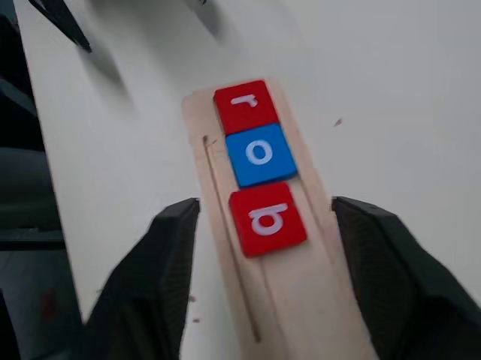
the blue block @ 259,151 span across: 3.3 centimetres
